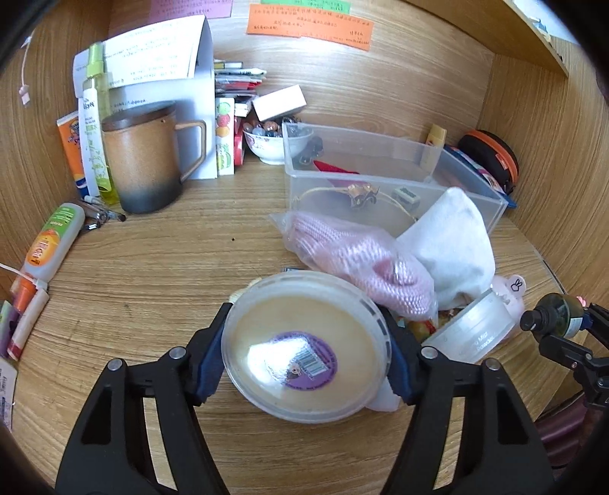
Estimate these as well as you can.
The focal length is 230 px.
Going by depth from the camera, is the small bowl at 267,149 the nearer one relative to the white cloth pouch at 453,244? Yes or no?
no

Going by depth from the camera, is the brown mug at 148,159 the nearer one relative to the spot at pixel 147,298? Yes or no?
no

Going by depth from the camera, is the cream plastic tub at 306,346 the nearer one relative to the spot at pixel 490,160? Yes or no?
yes

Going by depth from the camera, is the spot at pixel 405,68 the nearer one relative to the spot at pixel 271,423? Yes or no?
no

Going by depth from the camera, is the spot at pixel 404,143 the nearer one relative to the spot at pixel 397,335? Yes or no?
no

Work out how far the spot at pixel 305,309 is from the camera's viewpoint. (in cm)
9.1 cm

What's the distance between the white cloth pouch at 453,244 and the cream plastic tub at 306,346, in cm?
11.0 cm

